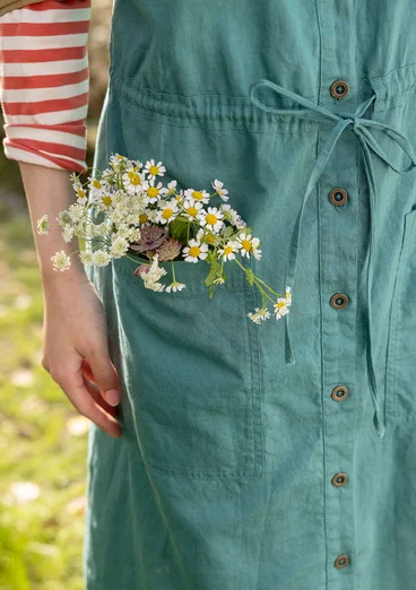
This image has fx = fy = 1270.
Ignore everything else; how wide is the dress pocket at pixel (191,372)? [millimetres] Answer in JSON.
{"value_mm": 145}
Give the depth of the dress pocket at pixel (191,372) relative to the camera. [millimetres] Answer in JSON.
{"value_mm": 1360}
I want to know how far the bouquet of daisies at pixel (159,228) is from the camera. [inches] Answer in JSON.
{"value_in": 51.1}
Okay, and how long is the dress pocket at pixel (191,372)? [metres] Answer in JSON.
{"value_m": 0.235}
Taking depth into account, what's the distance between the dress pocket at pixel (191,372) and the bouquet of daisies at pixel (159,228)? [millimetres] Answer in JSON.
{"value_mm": 165}
